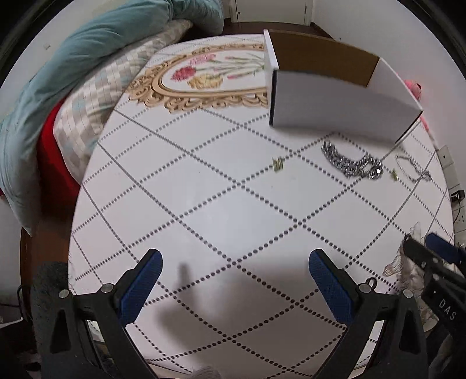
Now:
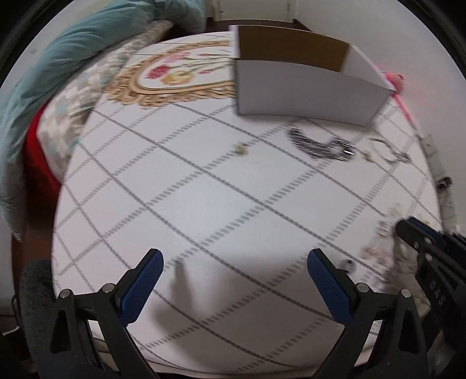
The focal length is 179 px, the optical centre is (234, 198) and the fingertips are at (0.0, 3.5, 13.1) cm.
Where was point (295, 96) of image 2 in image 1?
[331, 111]
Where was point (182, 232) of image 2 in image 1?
[214, 246]
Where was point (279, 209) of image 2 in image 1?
[311, 225]
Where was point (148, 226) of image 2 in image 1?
[177, 238]
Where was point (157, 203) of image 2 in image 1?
[187, 215]
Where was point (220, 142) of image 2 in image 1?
[254, 154]
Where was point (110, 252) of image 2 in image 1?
[132, 261]
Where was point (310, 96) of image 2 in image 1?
[346, 112]
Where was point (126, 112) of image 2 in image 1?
[151, 115]
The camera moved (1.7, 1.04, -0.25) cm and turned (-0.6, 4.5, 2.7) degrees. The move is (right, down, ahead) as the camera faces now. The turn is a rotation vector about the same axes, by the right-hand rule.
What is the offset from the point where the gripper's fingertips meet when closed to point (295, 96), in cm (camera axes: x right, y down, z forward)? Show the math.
Match in image 1: (331, 111)
Lens distortion: too large to triangulate
Depth: about 14.7 cm
Right of the camera: about 5.9 cm
Down from the camera: about -10.0 cm
From the fingertips = (right, down, depth) - fingertips = (5.9, -10.0, 14.7) - (0.0, 3.5, 13.1) = (5.9, -13.5, 1.6) cm
Between the fingers? no
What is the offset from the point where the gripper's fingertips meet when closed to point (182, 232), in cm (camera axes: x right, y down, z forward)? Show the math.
Match in image 1: (214, 246)
Lens distortion: too large to triangulate
Depth: about 14.1 cm
Right of the camera: about -4.3 cm
Down from the camera: about 2.8 cm
From the fingertips = (right, down, depth) - fingertips = (-4.3, 2.8, 14.1) - (0.0, 3.5, 13.1) = (-4.3, -0.7, 1.0) cm
Between the fingers? maybe
